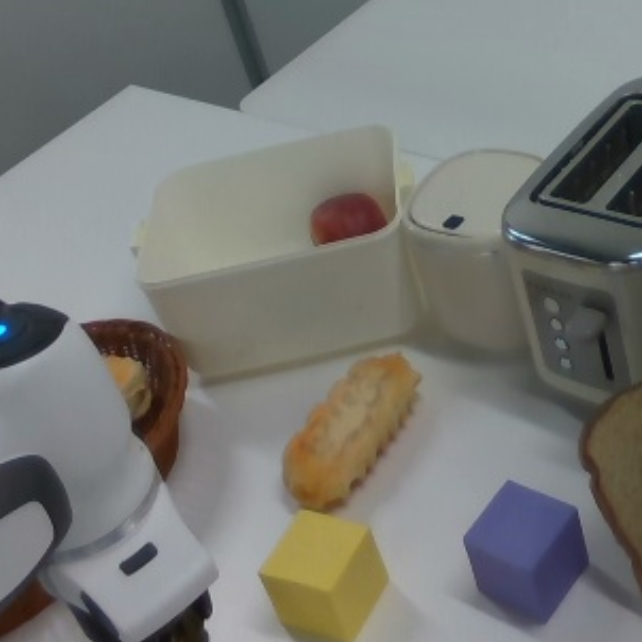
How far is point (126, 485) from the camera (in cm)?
73.9
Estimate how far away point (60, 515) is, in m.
0.693
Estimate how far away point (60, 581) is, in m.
0.736
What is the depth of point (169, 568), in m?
0.730
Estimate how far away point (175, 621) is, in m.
0.797
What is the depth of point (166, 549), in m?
0.739
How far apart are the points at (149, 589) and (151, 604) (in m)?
0.009
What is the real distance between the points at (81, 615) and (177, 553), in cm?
9.3
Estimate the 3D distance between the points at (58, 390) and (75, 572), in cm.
12.0
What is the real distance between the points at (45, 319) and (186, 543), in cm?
15.5
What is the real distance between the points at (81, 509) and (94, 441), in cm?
4.3
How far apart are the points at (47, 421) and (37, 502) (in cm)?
4.1
